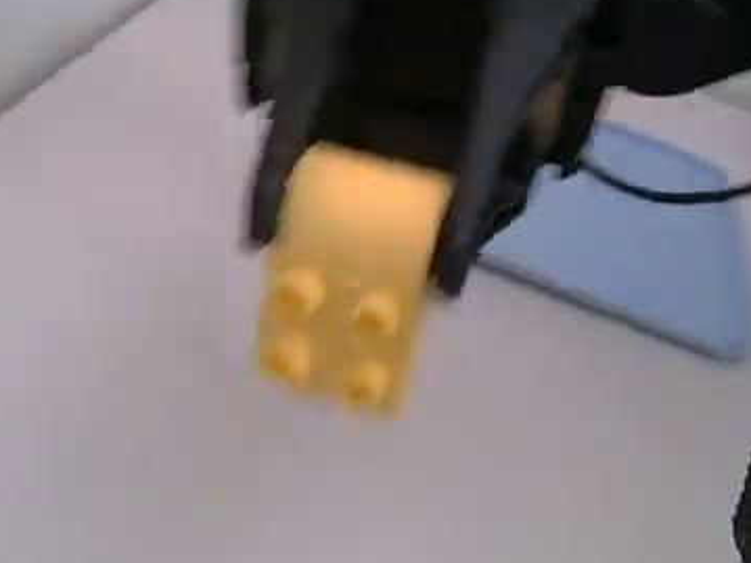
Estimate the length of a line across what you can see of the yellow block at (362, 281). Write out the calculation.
True span ~ 3.1 cm
Edge pixels: (269, 261), (426, 295)
Span in pixels = sqrt((426 - 269)**2 + (295 - 261)**2) = 161 px
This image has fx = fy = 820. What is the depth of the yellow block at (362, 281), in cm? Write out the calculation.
Distance = focal length * true span / span in pixels = 820 * 3.1 / 161 = 15.8 cm
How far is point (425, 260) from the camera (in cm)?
15.3
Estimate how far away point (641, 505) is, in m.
0.46
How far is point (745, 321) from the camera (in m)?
0.60
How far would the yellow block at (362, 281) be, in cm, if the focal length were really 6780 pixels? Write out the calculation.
Distance = focal length * true span / span in pixels = 6780 * 3.1 / 161 = 130.5 cm
